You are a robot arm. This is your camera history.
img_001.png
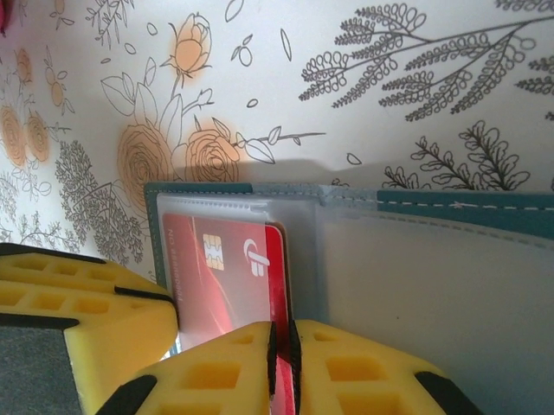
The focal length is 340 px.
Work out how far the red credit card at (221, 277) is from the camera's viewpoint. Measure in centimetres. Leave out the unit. 10.3
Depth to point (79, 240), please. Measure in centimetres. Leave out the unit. 19.6
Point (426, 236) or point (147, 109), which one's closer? point (426, 236)
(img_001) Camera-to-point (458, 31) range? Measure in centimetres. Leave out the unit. 6.7
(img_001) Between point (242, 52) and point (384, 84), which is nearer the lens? point (384, 84)
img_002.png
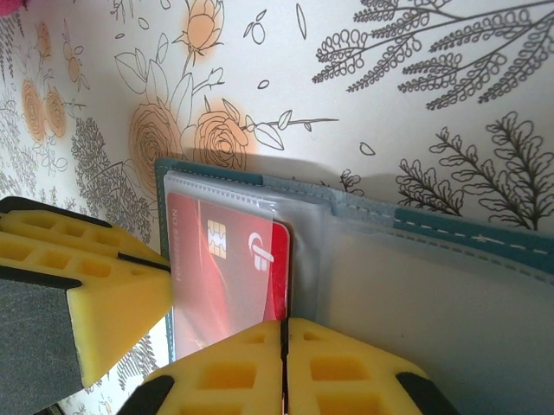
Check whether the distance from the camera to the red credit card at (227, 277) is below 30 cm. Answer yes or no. yes
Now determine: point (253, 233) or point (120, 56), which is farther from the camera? point (120, 56)
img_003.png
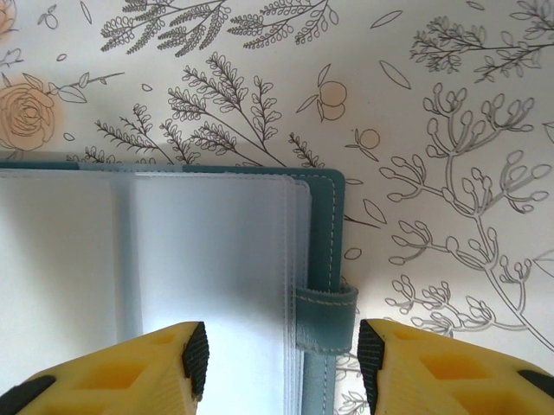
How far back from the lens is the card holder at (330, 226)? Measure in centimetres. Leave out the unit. 11.9
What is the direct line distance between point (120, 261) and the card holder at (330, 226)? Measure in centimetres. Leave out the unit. 8.0
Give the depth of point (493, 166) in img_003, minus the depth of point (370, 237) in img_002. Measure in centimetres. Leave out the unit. 3.6
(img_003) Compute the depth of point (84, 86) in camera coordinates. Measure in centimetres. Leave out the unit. 12.9
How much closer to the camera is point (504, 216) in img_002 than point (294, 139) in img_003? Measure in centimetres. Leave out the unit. 5.7
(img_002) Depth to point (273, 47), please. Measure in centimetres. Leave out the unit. 9.0
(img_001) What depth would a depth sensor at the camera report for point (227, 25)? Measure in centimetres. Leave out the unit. 10.0
